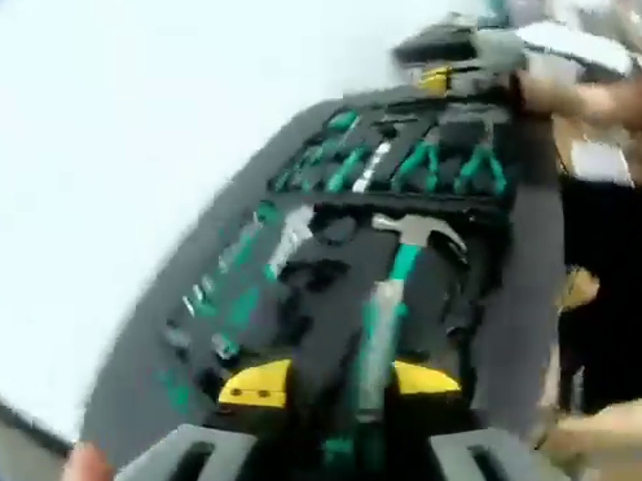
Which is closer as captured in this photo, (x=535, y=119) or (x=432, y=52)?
(x=535, y=119)

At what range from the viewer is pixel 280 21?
27.31 inches

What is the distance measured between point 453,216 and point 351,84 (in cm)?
99.3

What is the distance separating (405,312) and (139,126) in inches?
25.50

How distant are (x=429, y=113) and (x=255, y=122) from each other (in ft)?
1.69

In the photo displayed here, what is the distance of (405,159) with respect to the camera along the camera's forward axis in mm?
335

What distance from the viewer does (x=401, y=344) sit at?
0.18 metres

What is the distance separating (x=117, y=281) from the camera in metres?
0.49

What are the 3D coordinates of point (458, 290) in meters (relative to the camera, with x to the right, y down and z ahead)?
(0.104, 0.038, 0.187)

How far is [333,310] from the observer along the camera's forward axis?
0.765ft

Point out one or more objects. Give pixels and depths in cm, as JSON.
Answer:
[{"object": "black foam toolbox", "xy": [317, 256], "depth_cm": 28.7}]

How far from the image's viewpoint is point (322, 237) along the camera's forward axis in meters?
0.30

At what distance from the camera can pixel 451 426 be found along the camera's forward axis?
5.8 cm

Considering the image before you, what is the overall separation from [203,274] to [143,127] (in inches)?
16.03

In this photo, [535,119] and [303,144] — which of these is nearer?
[535,119]

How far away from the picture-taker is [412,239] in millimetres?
243

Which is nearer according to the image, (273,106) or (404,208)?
(404,208)

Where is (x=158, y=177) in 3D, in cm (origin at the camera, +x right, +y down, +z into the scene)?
(-38.4, -14.5, 55.1)
